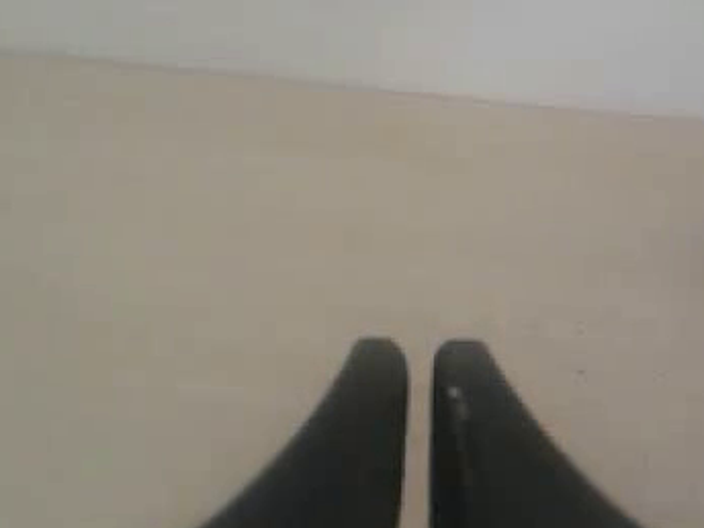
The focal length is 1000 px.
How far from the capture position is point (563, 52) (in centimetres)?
59.2

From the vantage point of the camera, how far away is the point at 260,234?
488 mm

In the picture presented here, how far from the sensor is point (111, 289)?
451mm

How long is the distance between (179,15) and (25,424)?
30.5 centimetres

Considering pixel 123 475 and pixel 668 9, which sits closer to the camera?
pixel 123 475

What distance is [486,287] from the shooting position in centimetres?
45.6

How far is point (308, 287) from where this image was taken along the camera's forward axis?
45.4 centimetres

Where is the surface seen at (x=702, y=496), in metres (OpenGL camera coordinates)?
(0.125, -0.082, -0.358)

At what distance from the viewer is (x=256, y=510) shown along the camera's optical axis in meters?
0.084

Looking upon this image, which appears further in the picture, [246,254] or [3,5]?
[3,5]

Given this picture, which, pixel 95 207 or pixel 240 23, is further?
pixel 240 23

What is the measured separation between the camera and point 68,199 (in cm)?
51.2

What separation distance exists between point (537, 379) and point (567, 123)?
0.769ft

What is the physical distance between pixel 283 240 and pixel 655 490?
209 mm

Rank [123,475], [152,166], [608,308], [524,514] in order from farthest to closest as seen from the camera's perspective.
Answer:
[152,166] > [608,308] > [123,475] > [524,514]

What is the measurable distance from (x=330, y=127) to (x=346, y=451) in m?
0.495

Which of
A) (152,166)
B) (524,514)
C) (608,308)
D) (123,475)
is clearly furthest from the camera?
(152,166)

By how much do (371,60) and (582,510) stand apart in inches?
21.54

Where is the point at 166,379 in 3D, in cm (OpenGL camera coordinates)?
(-7.1, -4.4, -40.5)

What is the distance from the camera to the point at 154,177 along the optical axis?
53.2 cm

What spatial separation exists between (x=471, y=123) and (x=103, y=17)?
0.760ft

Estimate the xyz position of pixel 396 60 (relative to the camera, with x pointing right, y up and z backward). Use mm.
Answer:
(27, 124, -608)

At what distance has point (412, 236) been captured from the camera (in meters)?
0.488
